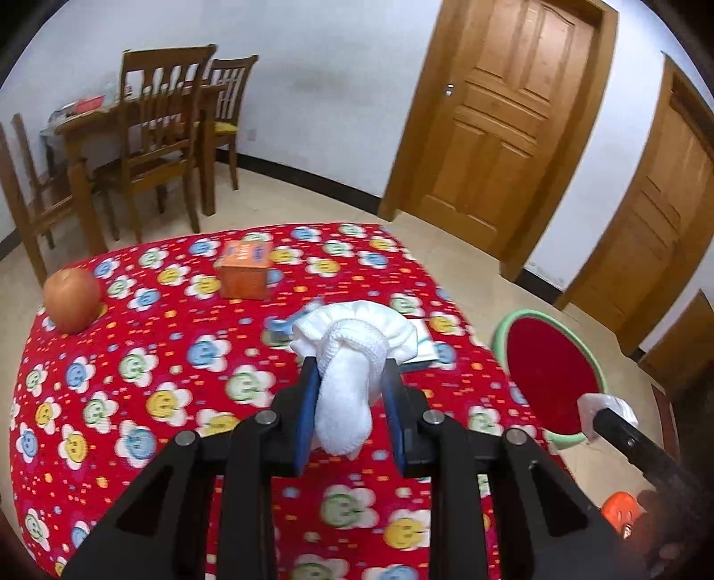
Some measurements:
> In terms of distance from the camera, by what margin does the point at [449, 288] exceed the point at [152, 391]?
1.16 m
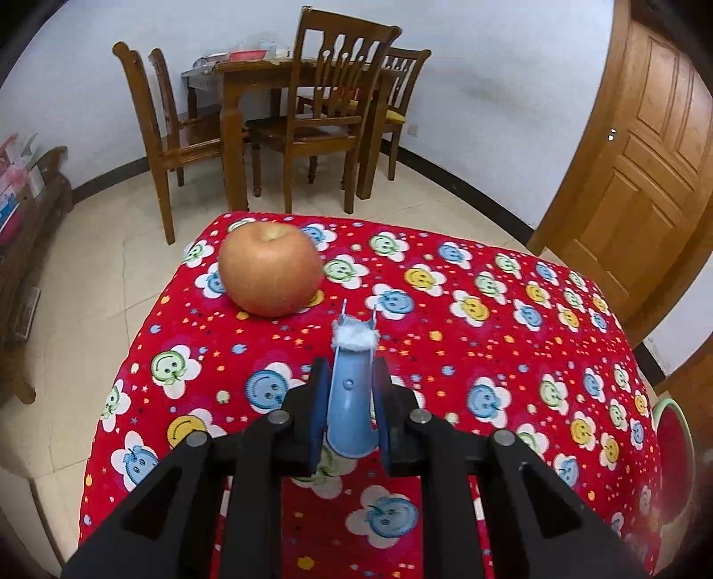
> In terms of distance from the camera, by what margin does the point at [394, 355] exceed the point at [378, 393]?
0.09 m
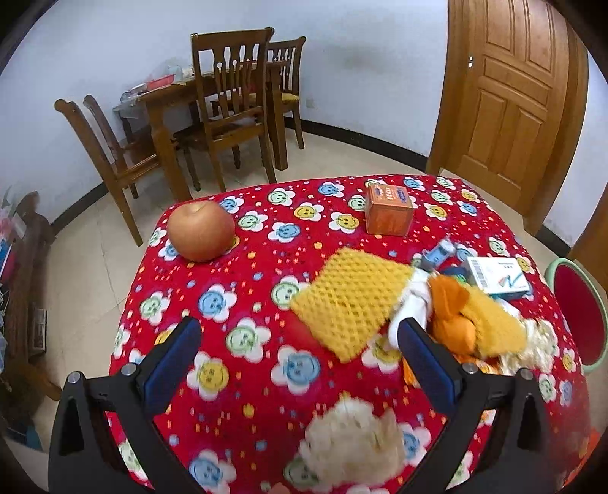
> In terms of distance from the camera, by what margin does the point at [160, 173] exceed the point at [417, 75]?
0.63 m
